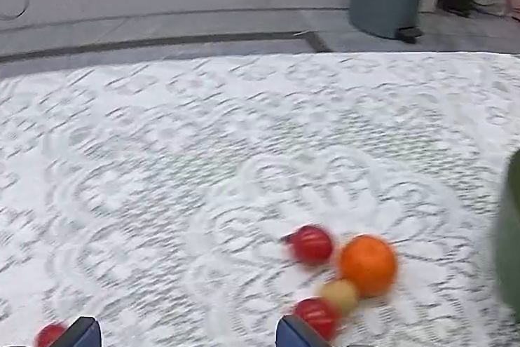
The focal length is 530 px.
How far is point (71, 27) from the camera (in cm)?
165.9
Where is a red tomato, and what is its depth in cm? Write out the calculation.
Location: (331, 318)
Edge pixels: (300, 301), (336, 328)
Apparent size = sqrt((336 - 300)^2 + (328 - 301)^2) = 45 px
True size: about 2.9 cm
Distance = focal length * true size / apparent size = 530 * 2.9 / 45 = 34.2 cm
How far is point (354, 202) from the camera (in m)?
0.43
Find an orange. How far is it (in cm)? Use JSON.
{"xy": [366, 261], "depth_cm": 33.8}
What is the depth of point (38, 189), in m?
0.44
